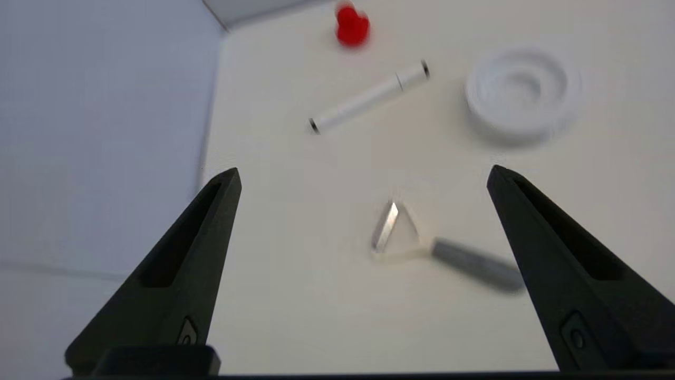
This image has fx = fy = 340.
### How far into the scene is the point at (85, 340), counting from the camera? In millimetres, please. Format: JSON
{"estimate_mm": 63}

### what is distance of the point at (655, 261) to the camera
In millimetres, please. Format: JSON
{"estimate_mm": 282}

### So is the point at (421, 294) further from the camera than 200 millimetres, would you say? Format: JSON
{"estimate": true}

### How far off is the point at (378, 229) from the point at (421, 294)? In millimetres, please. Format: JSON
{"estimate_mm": 76}

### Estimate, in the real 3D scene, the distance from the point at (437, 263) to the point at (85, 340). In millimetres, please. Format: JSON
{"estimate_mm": 308}

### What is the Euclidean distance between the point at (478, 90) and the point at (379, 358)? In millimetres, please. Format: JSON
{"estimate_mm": 282}

